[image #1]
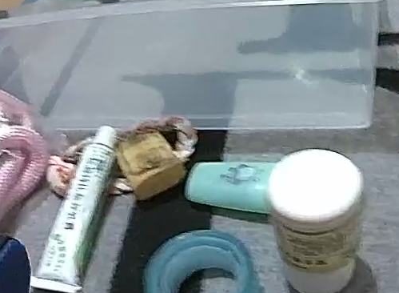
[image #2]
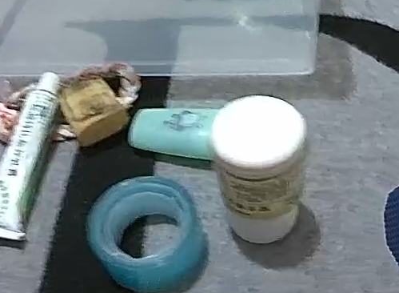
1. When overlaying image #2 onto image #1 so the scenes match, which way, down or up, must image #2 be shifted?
down
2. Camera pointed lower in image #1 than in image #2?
no
